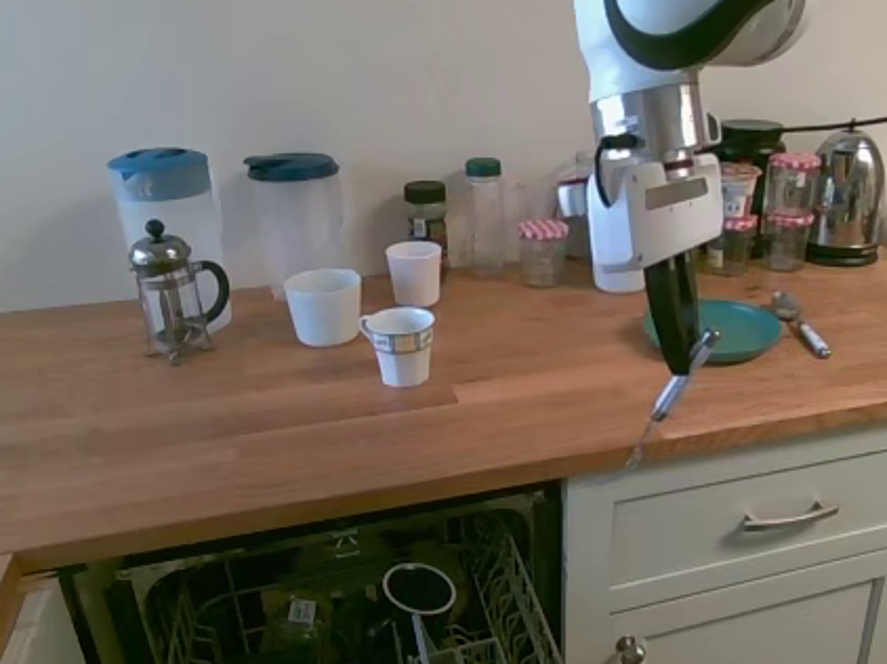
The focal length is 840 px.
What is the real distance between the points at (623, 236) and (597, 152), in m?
0.061
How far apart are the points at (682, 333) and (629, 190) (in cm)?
14.0
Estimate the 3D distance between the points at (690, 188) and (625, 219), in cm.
13.3
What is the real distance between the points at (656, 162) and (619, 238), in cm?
8.2
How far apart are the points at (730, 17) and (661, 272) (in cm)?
21.3
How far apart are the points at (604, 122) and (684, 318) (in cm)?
16.7
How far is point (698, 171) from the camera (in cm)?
69.9
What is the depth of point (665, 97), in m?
0.616
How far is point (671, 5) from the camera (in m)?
0.494
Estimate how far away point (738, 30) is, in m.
0.505
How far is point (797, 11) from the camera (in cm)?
56.5
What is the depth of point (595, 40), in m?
0.622
